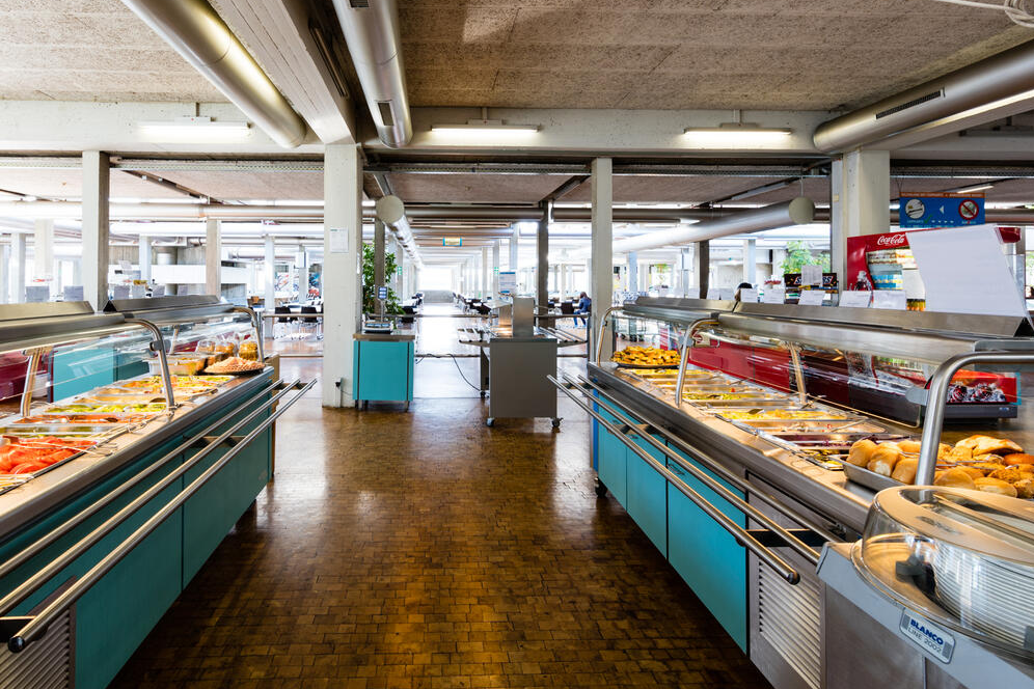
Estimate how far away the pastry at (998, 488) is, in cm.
148.7
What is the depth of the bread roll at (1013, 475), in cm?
158.9
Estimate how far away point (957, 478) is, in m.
1.55
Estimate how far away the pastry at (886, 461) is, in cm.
169.0
